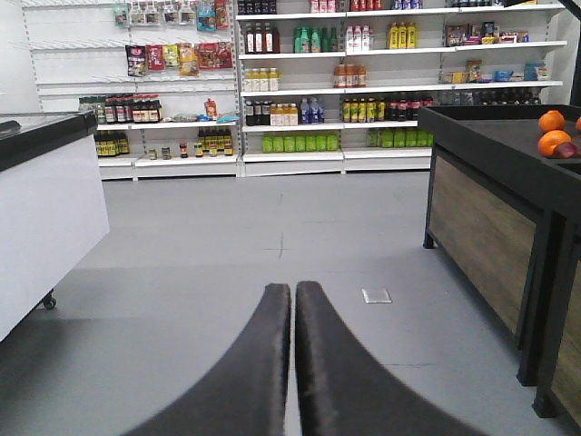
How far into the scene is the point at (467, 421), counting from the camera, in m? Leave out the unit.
1.30

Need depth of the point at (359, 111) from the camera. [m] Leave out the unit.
3.89

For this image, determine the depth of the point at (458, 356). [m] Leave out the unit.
1.58

